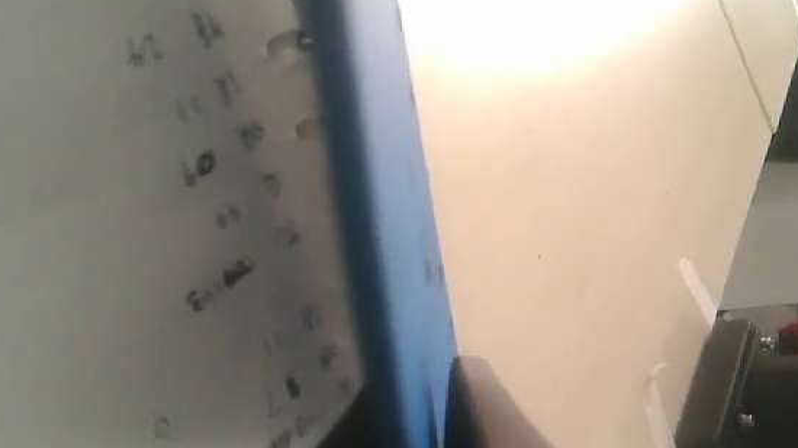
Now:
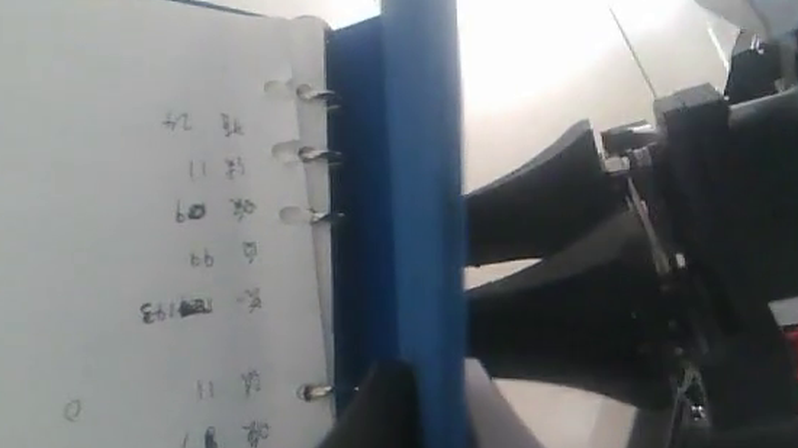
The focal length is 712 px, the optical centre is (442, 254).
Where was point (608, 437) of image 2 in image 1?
[679, 359]
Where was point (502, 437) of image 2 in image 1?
on the gripper
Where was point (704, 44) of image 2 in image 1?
[782, 2]
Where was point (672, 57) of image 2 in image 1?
[752, 11]
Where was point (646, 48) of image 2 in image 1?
out of view
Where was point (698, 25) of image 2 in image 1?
out of view
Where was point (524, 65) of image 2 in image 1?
out of view
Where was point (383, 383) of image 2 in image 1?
on the gripper
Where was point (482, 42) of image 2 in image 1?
out of view
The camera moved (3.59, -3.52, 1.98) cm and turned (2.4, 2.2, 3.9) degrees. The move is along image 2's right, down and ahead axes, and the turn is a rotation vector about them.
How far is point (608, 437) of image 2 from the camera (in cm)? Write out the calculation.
Same point in image 1: (679, 359)
Lens distortion: small
Without the rotation = (679, 359) rotated by (-2.4, -2.2, -3.9) degrees = (658, 373)
Disparity in y = 373 - 437 = -64 px
Pixels from centre = 373 - 254 = 119 px
Depth = (focal length × move down - pixels from centre × move ahead) / disparity = (712 × (-3.52) - 119 × 1.98) / (-64) = (-2506.24 - 235.62) / (-64) = -2741.86 / (-64) = 42.8 cm
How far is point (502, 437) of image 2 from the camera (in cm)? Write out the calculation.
Same point in image 1: it moves with the camera, so can't triangulate
Estimated depth ≈ 9.1 cm
